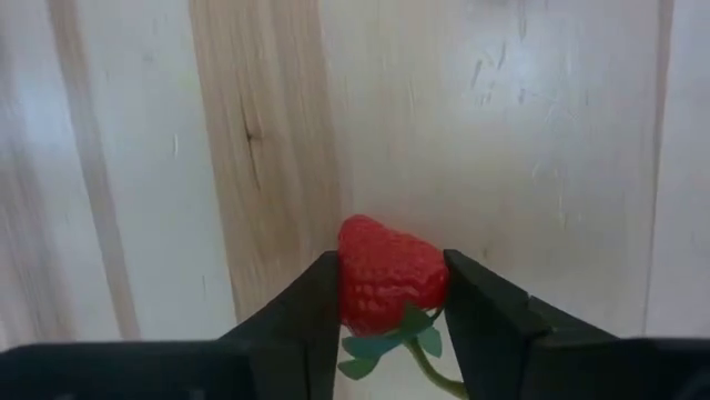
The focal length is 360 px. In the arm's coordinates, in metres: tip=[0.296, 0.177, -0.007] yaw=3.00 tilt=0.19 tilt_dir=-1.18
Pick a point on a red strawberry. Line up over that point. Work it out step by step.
Red strawberry: at (388, 279)
Spot straight below the gripper: (391, 263)
Gap right in the picture ≈ -0.002 m
Gap up in the picture ≈ 0.004 m
Picture right, in the arm's axes = (cos(yaw), sin(yaw)) = (cos(3.00), sin(3.00)) = (-0.990, 0.141)
Picture up, in the arm's axes = (-sin(yaw), cos(yaw)) = (-0.141, -0.990)
Move = gap right * picture right + gap up * picture up = -0.002 * (-0.990, 0.141) + 0.004 * (-0.141, -0.990) = (0.001, -0.004) m
Target = tip + move = (0.296, 0.177) + (0.001, -0.004) = (0.297, 0.173) m
Distance to move = sqrt(0.001^2 + (-0.004)^2) = 0.004 m
Lined up before the move (within 0.02 m)? 0.004 < 0.02, so yes
